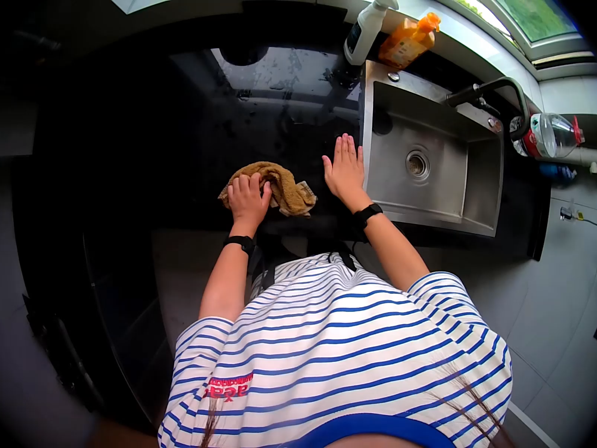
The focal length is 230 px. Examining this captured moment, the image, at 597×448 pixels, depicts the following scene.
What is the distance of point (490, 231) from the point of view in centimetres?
60.4

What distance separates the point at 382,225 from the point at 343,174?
14.9 centimetres

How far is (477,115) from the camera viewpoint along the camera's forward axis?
533 millimetres

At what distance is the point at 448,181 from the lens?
84.4 centimetres

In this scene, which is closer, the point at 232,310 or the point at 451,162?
the point at 232,310

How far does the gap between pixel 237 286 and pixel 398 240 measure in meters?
0.308

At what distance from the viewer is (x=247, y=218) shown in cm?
49.9

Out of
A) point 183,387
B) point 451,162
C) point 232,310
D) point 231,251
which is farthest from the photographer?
point 451,162

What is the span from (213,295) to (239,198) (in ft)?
0.764

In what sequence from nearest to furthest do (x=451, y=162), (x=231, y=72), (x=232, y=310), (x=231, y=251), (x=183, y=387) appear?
(x=183, y=387) → (x=232, y=310) → (x=231, y=251) → (x=231, y=72) → (x=451, y=162)

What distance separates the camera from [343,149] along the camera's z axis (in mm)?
527

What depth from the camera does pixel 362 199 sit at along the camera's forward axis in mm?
461

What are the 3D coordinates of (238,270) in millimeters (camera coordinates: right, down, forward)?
(-111, 85, 408)

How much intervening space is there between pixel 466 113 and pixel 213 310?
0.880 meters

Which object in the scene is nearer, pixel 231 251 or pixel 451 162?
pixel 231 251

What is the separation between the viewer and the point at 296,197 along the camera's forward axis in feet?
1.678

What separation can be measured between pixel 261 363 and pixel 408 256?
0.314 meters

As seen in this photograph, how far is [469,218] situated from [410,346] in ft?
2.679

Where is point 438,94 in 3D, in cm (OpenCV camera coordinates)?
(42.4, -40.3, 52.1)

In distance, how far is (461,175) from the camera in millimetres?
779

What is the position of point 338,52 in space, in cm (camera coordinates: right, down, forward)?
(11.8, -51.0, 53.0)

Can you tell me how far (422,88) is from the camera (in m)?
0.518

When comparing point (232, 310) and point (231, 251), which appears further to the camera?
point (231, 251)
